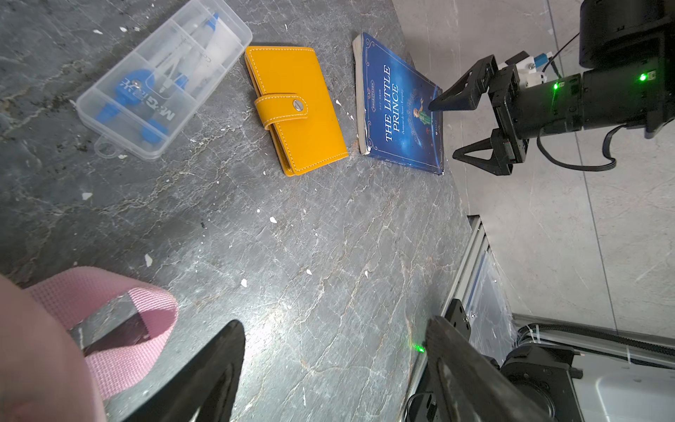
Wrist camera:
### Check: pixel 548,291 nearer than 100 centimetres to camera? True or false?
True.

### Give me the range from the camera to pixel 440,136. Use centimeters. Leave out the unit.
42.3

### Range to pixel 493,31 (centimeters)? Leave out the unit.
38.6

